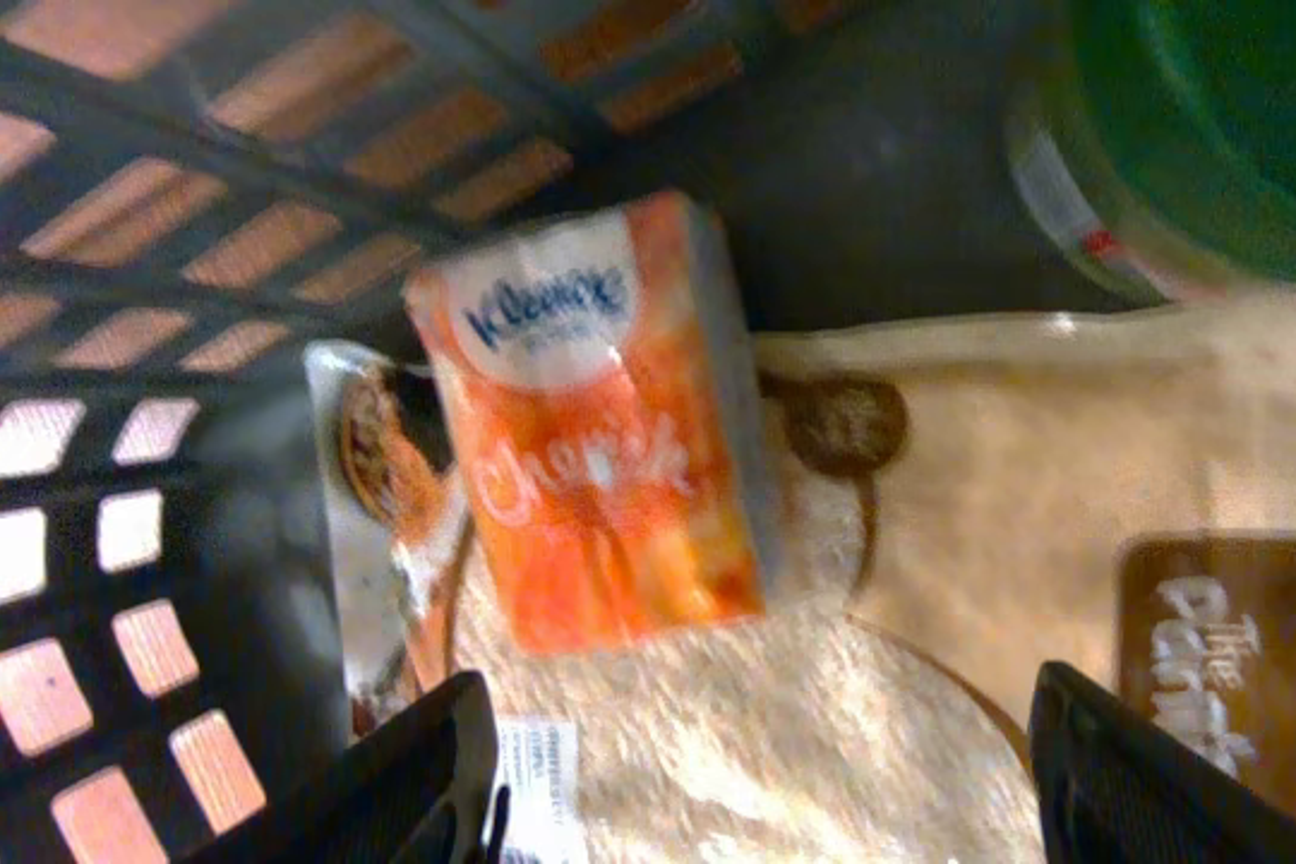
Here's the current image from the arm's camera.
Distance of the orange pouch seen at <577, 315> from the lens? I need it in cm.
I'd estimate 12.9 centimeters.
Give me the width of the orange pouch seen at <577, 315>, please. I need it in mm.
Around 54 millimeters, I'd say.
